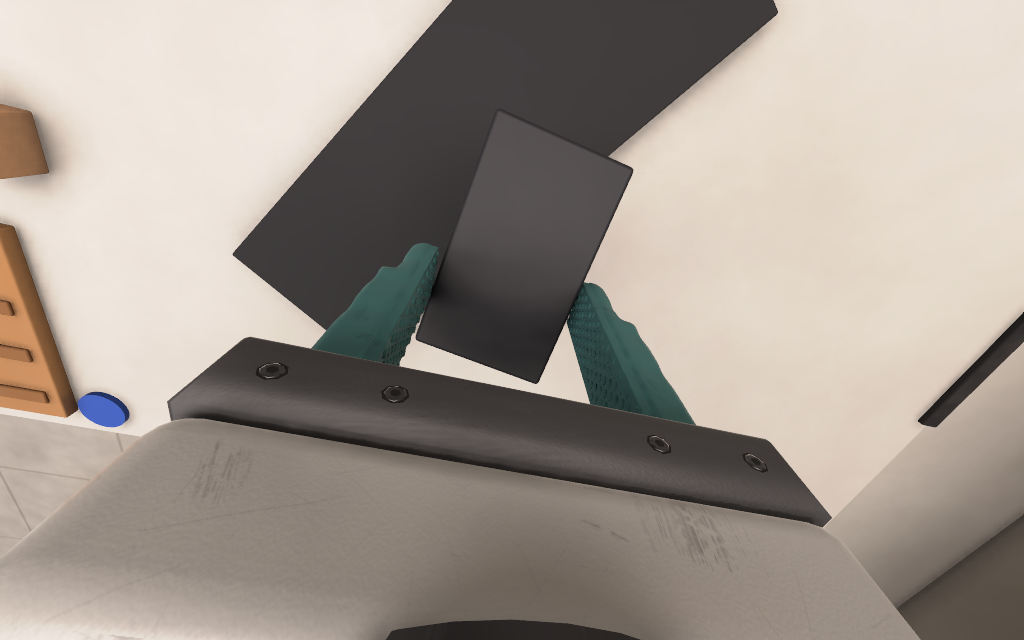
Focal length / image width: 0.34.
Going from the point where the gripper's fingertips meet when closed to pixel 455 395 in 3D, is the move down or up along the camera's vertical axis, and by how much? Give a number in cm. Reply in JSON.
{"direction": "down", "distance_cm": 3.0}

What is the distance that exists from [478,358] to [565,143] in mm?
104

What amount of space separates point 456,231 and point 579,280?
60mm

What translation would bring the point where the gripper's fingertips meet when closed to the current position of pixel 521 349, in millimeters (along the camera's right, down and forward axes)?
(7, 30, 1)

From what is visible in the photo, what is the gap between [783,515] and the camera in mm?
67

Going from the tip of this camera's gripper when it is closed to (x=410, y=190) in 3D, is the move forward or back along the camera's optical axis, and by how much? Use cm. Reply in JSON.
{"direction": "forward", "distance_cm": 12.9}

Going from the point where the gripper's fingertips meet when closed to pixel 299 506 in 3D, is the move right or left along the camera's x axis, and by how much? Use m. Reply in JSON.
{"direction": "left", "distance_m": 0.022}

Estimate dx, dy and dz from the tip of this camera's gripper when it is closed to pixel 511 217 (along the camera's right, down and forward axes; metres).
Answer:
(0.003, -0.030, -0.015)

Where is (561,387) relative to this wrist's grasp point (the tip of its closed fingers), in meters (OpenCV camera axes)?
(0.059, 0.092, 0.247)

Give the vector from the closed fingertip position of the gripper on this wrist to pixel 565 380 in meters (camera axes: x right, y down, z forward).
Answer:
(0.063, 0.084, 0.243)

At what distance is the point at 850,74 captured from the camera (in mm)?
294

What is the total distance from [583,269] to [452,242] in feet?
0.200

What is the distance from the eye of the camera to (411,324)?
0.138 meters

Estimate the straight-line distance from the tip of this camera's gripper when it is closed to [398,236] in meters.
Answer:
0.184

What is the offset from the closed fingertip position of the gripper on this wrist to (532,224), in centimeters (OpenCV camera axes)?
(1.2, -2.7, -1.4)

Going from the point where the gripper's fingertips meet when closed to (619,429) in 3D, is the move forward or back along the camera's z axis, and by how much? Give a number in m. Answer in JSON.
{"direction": "back", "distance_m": 0.110}

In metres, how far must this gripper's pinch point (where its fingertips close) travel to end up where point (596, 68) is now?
0.199

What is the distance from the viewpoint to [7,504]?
1628 mm

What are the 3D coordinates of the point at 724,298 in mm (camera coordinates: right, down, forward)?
(212, -21, 382)

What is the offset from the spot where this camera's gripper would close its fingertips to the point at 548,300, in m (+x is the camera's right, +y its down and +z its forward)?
(0.020, 0.007, -0.005)
